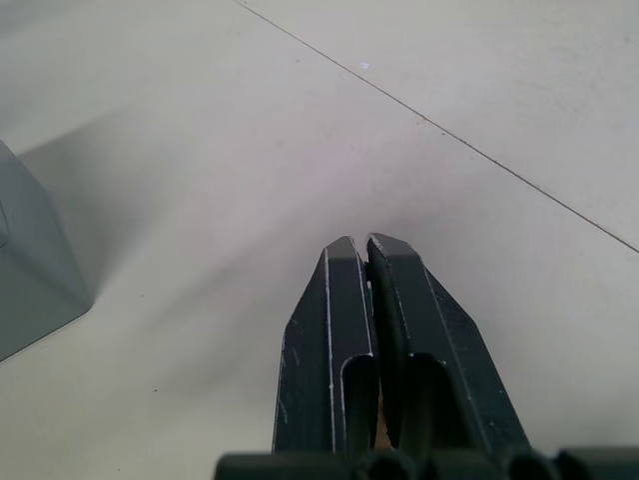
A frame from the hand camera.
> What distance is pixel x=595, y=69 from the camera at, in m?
Pixel x=595, y=69 sits about 0.193 metres away.
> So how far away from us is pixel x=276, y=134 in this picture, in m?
It's roughly 0.187 metres from the lens.
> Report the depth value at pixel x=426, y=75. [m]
Looks like 0.201 metres.
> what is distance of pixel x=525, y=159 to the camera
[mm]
Depth: 162 millimetres.
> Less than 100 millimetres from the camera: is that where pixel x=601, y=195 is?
no
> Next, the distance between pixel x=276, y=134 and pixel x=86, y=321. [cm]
Looks like 11.1 centimetres.
